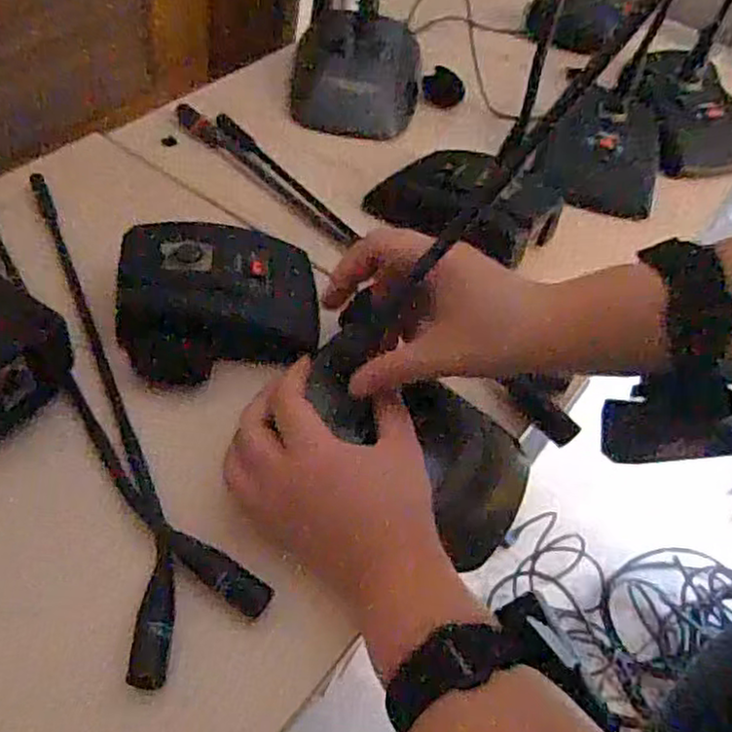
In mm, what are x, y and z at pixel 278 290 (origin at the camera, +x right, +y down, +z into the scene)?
(-58, -47, 441)

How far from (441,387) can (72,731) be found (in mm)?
249

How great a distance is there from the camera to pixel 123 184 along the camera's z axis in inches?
21.77

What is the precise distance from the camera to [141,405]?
1.311ft

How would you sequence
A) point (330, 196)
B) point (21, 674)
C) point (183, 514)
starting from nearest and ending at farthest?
point (21, 674)
point (183, 514)
point (330, 196)

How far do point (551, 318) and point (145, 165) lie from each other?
1.235 ft

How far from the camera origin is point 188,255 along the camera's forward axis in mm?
435

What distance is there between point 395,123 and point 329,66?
0.082 metres

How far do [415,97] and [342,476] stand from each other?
0.463m

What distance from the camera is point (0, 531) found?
334 millimetres

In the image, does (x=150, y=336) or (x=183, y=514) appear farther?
(x=150, y=336)

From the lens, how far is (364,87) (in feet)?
2.213

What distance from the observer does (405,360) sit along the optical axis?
1.208 ft

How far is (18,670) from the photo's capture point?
0.952ft

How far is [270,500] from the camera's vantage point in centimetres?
35.0

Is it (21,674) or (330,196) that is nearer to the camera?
(21,674)

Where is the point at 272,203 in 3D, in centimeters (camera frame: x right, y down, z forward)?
(-7.9, -12.9, 55.9)

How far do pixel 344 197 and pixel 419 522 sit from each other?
1.103 feet

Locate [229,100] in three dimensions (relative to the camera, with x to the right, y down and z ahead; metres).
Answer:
(-0.130, -0.243, 0.641)

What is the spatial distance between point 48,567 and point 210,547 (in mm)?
86

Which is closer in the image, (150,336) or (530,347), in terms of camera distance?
(530,347)

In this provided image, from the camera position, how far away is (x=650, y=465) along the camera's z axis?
36.1 cm

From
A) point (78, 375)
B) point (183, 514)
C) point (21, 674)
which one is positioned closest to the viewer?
point (21, 674)
